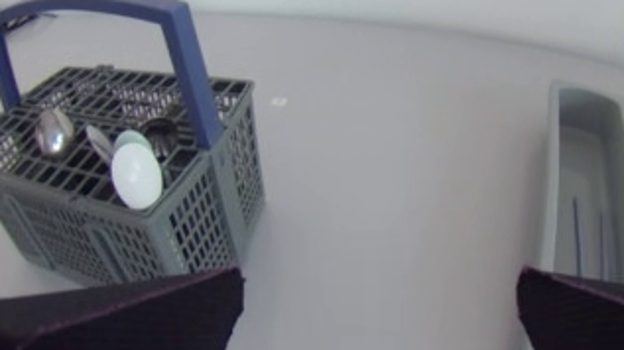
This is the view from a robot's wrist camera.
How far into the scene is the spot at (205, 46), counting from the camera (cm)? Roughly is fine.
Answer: 67 cm.
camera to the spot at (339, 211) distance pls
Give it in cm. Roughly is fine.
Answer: 39 cm.
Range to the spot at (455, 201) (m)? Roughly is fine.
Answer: 0.39 m.
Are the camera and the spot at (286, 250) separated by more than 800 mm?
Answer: No.
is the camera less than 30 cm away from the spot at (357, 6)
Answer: No.
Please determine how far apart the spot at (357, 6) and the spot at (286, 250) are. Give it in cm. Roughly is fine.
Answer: 50 cm.
